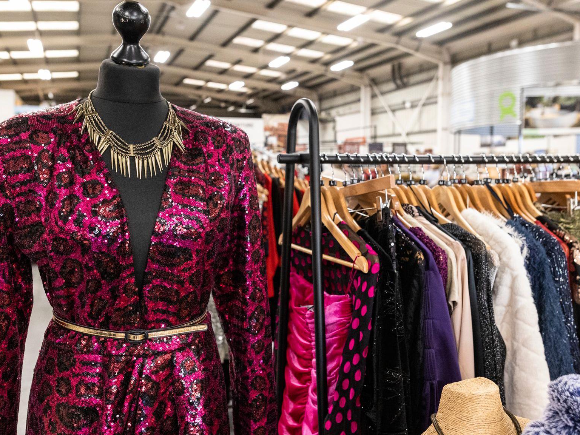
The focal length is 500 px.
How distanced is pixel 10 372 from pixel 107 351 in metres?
0.19

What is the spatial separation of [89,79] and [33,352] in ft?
43.9

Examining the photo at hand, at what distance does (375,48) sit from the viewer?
11.8 meters

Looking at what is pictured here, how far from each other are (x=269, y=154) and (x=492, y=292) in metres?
2.18

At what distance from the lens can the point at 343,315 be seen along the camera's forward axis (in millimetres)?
1513

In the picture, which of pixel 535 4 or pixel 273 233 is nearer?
pixel 273 233

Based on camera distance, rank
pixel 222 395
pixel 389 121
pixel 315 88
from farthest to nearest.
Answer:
pixel 315 88 → pixel 389 121 → pixel 222 395

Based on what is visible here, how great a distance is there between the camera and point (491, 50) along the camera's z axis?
1052 centimetres

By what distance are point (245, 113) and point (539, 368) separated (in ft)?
63.1

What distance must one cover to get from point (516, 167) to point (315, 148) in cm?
284

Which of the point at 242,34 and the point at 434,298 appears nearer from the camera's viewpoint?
the point at 434,298

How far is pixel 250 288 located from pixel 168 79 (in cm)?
1581

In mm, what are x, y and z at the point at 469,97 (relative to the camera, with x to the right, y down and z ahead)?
(2377, -1588, 6761)

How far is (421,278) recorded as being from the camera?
1428 mm

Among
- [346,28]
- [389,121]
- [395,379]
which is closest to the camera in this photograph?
[395,379]

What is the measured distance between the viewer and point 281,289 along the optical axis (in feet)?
5.33

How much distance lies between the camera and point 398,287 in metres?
1.43

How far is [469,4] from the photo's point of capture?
8.65 metres

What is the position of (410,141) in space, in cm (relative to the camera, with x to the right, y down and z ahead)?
(316, -199, 1335)

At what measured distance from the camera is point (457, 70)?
711 cm

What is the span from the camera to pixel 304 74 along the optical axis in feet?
49.6

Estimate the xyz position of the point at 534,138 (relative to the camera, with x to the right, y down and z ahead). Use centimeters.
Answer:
(296, -96, 618)

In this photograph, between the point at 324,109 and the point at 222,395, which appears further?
the point at 324,109
